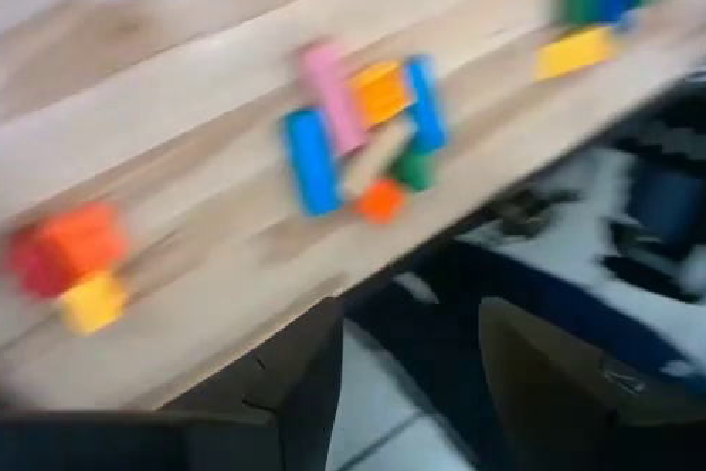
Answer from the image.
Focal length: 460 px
Suppose the yellow cube @ <94, 300> gets nudged to the right in the picture; would it end up more centred?
Answer: yes
Scanning the photo from its right edge to its left, does the centre come before or after the yellow cube @ <94, 300>?
Answer: before
Which side of the photo, bottom or top, should a crop start from so that the yellow cube @ <94, 300> disappears before the orange block @ <382, 203>?
Answer: bottom
